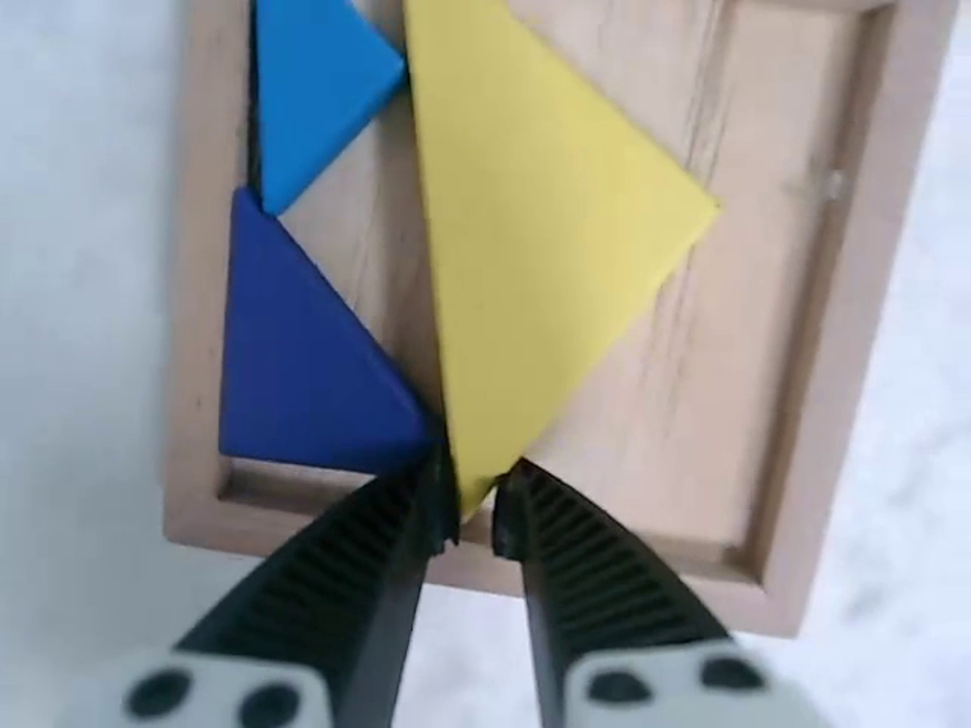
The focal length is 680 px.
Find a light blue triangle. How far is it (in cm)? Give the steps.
Position in the image: (311, 85)
Edges: (252, 108), (381, 108)
Apparent size = 381 - 252 = 129 px
Actual size: about 2.3 cm
Depth = focal length * actual size / apparent size = 680 * 2.3 / 129 = 12.1 cm
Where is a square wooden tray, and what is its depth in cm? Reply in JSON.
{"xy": [820, 379], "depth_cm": 12.2}
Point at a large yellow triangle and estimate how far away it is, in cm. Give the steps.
Position in the image: (531, 244)
Edges: (430, 260), (706, 230)
Apparent size = sqrt((706 - 430)^2 + (260 - 230)^2) = 278 px
Actual size: about 4.9 cm
Depth = focal length * actual size / apparent size = 680 * 4.9 / 278 = 12.0 cm
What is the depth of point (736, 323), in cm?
12.5
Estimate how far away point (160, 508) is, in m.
0.138
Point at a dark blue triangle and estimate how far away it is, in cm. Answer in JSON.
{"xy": [296, 373], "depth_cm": 13.0}
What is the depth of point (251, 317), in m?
0.128
